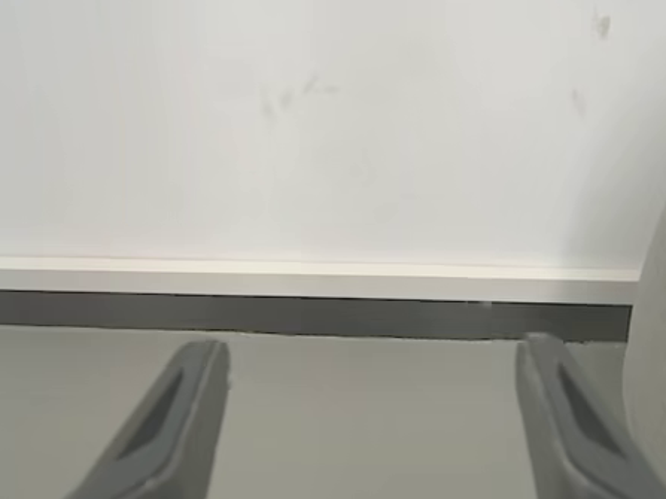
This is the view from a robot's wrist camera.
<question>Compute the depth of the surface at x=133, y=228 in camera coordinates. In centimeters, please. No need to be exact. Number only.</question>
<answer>56</answer>
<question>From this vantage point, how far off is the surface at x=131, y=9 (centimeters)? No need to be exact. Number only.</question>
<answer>46</answer>
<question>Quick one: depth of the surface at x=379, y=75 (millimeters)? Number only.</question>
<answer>461</answer>
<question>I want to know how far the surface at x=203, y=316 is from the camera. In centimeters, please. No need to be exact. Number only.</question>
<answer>59</answer>
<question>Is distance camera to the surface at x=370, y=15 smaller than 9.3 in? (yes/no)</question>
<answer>no</answer>
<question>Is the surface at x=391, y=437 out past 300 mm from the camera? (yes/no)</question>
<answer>yes</answer>
